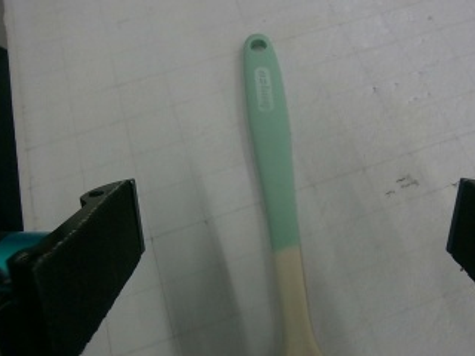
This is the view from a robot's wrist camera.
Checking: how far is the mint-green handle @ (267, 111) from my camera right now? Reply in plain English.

It's about 15.2 centimeters away.

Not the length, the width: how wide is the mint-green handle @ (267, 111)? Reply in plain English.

Somewhere near 1.6 centimeters.

